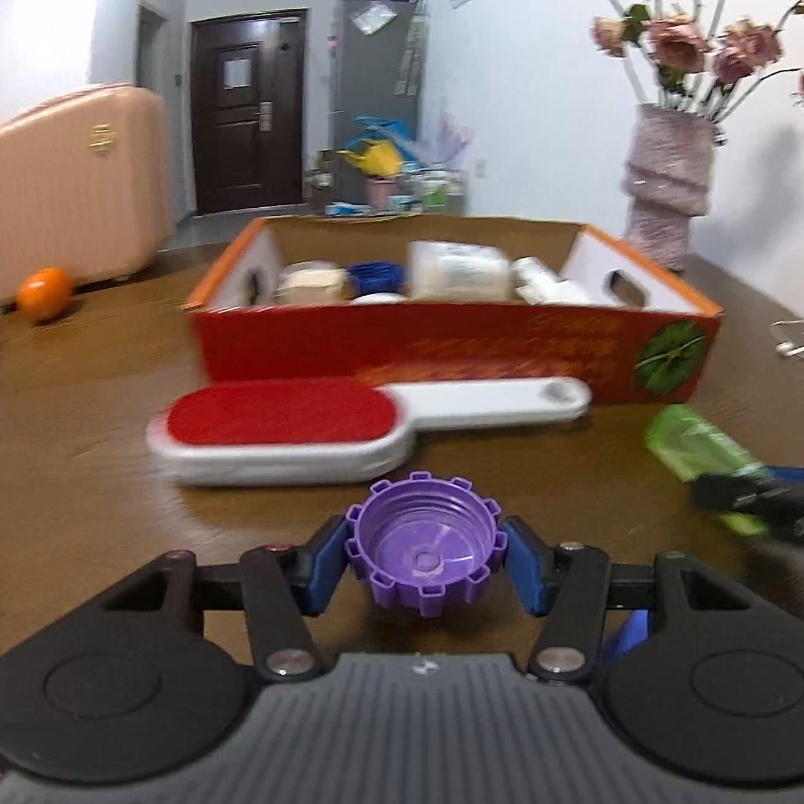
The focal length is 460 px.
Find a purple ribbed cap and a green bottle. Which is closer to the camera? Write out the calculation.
Purple ribbed cap: pixel (424, 550), depth ≈ 15.1 cm
Green bottle: pixel (702, 451), depth ≈ 21.7 cm
Depths: 15.1 < 21.7
Answer: purple ribbed cap
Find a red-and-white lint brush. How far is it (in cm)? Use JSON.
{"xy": [331, 426], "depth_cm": 21.5}
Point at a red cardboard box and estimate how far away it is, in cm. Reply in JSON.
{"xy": [448, 352], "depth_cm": 25.0}
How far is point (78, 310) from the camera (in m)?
0.390
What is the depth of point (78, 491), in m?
0.198
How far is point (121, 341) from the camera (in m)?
0.334
